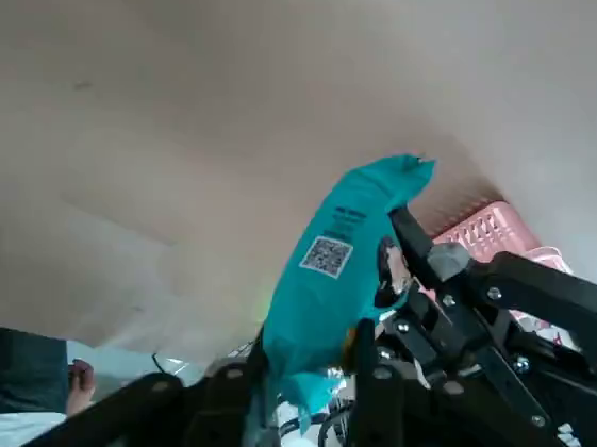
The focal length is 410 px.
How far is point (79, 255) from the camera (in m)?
0.631
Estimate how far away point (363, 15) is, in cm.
46.4
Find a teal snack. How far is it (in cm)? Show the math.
Position in the image: (327, 285)
Endpoints: (292, 253), (374, 294)
Size in the image = sqrt((374 - 292)^2 + (294 - 253)^2) = 92 px
Real size: about 3.2 cm
Distance = focal length * real size / size in the image = 410 * 3.2 / 92 = 14.3 cm
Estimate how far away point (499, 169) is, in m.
0.702
